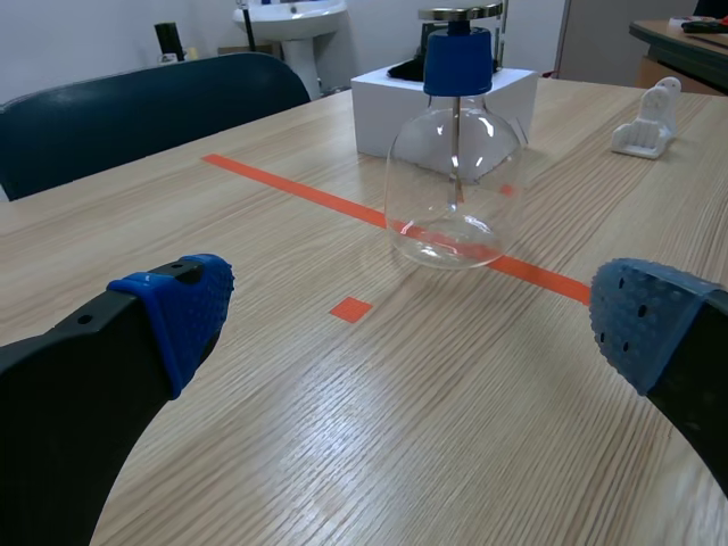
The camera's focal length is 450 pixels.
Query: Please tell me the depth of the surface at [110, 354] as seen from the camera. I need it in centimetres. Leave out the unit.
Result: 7.2
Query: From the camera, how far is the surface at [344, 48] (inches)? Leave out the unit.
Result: 93.0
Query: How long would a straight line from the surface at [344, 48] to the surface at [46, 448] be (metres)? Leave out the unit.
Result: 2.625
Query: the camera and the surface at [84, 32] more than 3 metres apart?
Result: no
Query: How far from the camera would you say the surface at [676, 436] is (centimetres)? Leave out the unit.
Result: 19.5
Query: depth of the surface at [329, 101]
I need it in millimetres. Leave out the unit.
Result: 684
